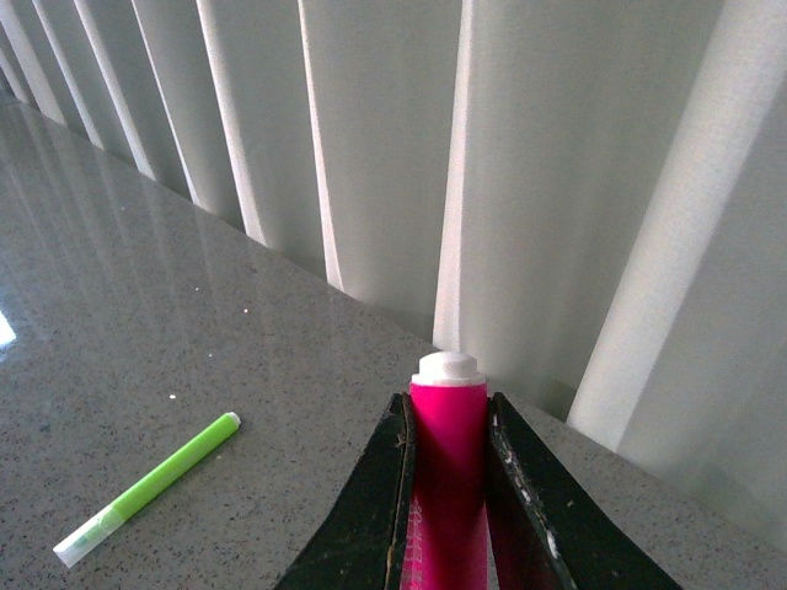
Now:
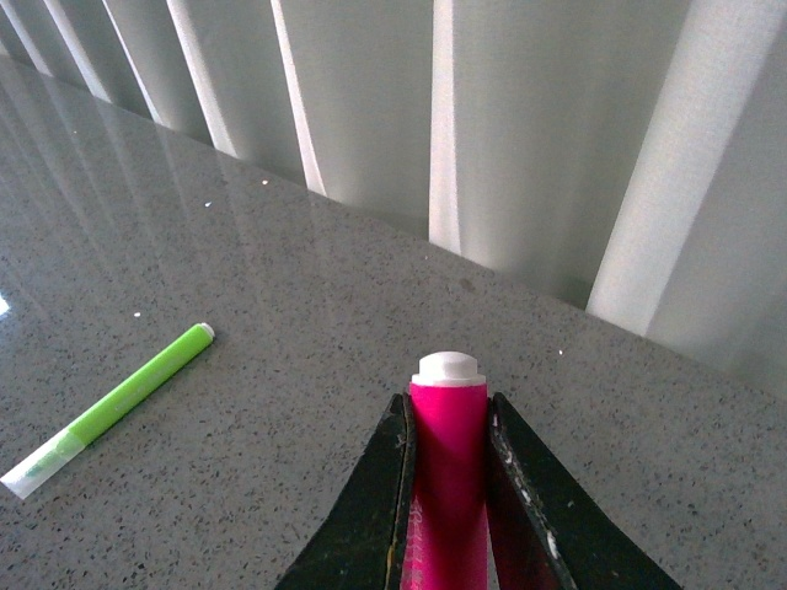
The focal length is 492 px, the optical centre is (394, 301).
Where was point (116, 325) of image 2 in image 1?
[153, 405]
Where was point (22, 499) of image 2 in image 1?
[68, 568]
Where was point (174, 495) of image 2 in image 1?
[199, 574]
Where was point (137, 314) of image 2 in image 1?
[172, 396]
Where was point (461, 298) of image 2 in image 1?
hidden
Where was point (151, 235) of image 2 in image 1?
[187, 319]
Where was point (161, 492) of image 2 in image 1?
[188, 570]
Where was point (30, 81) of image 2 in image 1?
[83, 153]
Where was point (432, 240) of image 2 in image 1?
[435, 342]
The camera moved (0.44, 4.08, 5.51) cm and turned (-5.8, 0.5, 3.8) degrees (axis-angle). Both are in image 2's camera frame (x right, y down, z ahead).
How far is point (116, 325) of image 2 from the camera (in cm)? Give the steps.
Same point in image 1: (153, 405)
Lens distortion: small
With the camera's turn undone = (153, 405) rotated by (5.8, -0.5, -3.8) degrees = (158, 370)
Shift in y = 370 - 325 = 45 px
Pixels from centre = 370 - 301 = 69 px
Depth = (focal length · move down - pixels from centre · move ahead) / shift = (492 · 4.08 - 69 · 5.51) / 45 = (2007.36 - 380.19) / 45 = 1627.17 / 45 = 36.2 cm
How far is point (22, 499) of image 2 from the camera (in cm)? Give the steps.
Same point in image 1: (68, 568)
Lens distortion: small
With the camera's turn undone = (68, 568) rotated by (5.8, -0.5, -3.8) degrees = (94, 528)
Shift in x = 94 - 22 = 72 px
Pixels from centre = 94 - 394 = -300 px
Depth = (focal length · move right - pixels from centre · move ahead) / shift = (492 · 0.44 - (-300) · 5.51) / 72 = (216.48 - (-1653)) / 72 = 1869.48 / 72 = 26.0 cm
